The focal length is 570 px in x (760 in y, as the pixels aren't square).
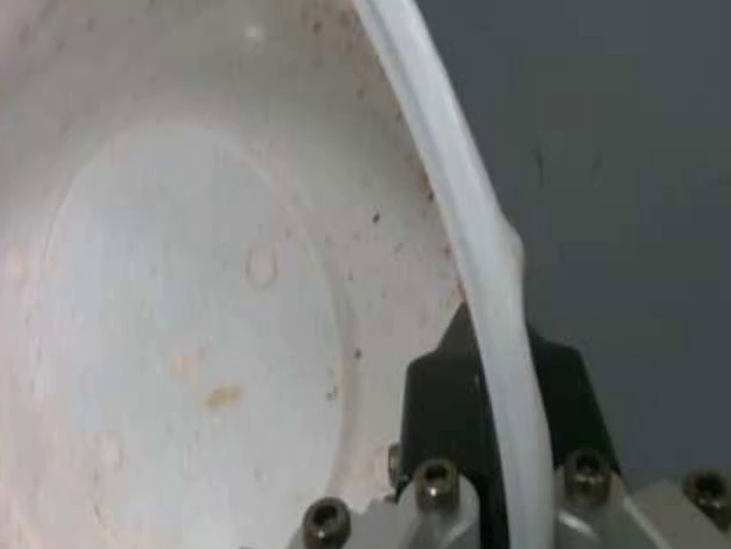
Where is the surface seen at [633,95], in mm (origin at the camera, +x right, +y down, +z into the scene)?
(75, -38, 154)

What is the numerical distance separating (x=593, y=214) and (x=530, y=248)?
20 mm

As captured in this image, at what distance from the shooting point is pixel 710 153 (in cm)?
14.7

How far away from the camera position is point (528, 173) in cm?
16.8

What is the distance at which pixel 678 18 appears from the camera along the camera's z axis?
0.147 metres

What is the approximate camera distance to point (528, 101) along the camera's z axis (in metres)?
0.166

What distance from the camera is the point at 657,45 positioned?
0.492 ft

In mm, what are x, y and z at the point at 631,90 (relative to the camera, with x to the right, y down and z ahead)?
(75, -39, 154)

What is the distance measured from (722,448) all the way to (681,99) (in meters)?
0.076

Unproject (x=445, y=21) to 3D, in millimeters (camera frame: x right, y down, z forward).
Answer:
(25, -57, 174)

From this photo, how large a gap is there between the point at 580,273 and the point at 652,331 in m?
0.024

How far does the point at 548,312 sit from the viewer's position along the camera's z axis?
0.170 meters

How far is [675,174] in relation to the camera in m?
0.151

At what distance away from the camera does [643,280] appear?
0.158 meters

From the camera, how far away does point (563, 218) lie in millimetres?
165
